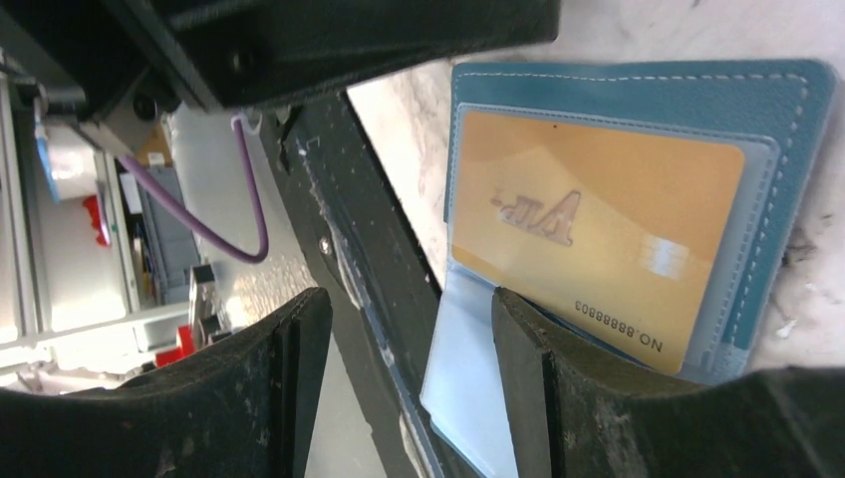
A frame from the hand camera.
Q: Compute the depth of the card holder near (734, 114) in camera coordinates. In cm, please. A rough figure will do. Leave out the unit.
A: 9
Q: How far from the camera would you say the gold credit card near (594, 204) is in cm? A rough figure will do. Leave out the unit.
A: 11
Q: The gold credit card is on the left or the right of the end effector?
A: right
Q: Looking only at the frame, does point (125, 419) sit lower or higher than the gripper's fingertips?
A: lower
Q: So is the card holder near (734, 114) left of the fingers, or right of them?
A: right
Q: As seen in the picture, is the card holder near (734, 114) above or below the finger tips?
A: above
